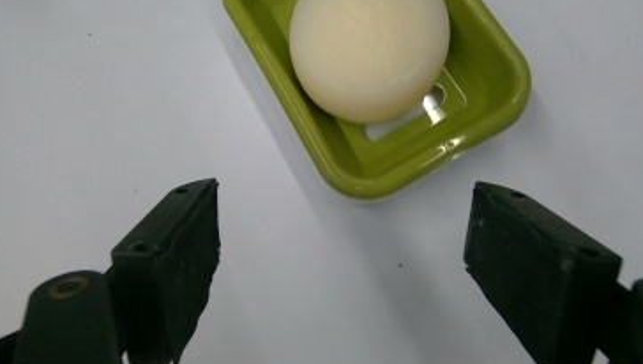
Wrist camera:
Q1. The surface at (431,264) from the surface at (332,204), distance?
(A) 3.5 centimeters
(B) 8.2 centimeters
(C) 5.3 centimeters
A1. C

Q2. In terms of distance to the camera, which is greater: the surface at (20,78) or the surface at (642,269)?
(A) the surface at (642,269)
(B) the surface at (20,78)
A2. B

Q3. How far would I have to move to get from the surface at (348,145) to the surface at (228,255) in a straight line?
(A) 7.9 centimeters
(B) 12.2 centimeters
A3. A

Q4. How far into the scene is the surface at (560,326), counting from the camera?
(A) 4.0 centimeters
(B) 12.3 centimeters
(C) 21.6 centimeters
(D) 7.0 centimeters
A4. D

Q5. depth from camera for the surface at (431,264)
(A) 3.9 centimeters
(B) 6.5 centimeters
(C) 17.9 centimeters
(D) 10.8 centimeters
A5. C

Q6. Tell me the distance between the camera and the surface at (332,204).
(A) 18.6 centimeters
(B) 26.8 centimeters
A6. A

Q7. Say the depth of the surface at (348,145).
(A) 17.7 centimeters
(B) 27.3 centimeters
A7. A

